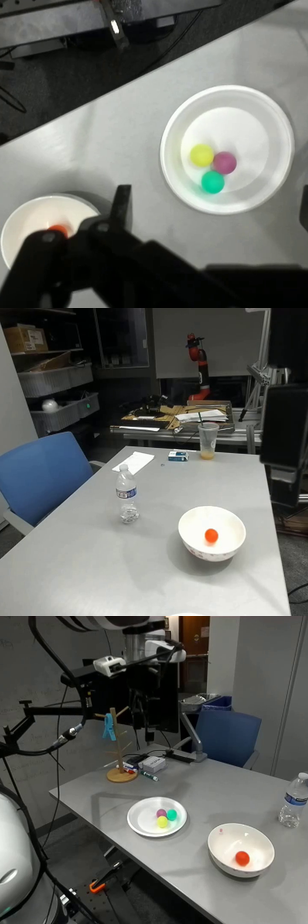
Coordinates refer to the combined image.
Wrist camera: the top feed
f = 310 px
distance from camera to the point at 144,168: 22 in
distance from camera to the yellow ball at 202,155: 20 in
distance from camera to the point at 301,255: 24 in
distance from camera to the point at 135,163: 22 in
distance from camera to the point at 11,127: 51 in
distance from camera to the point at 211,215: 23 in
